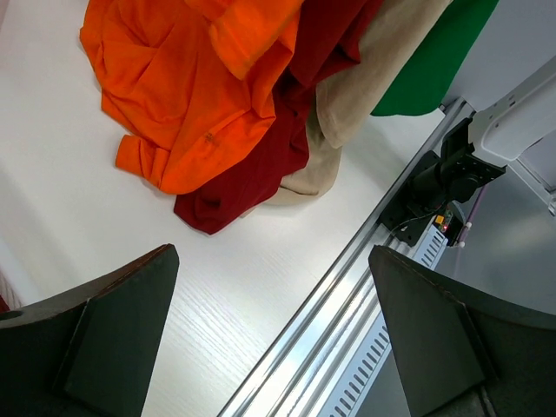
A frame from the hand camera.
In three-dimensional space, how far apart are the spot at pixel (312, 331) and the spot at pixel (40, 199)? Answer in centimetres. Roughly is fine. Just the number. 34
depth from camera for the spot at pixel (208, 97)
Answer in centimetres. Roughly is fine. Just the number. 41
What's the difference between how far the spot at pixel (188, 115) is and how far the spot at pixel (40, 199) is from the camera? Answer in centimetres. Roughly is fine. Just the number. 6
what is distance of the spot at pixel (195, 239) to the camera
Answer in centimetres. Roughly is fine. Just the number. 40
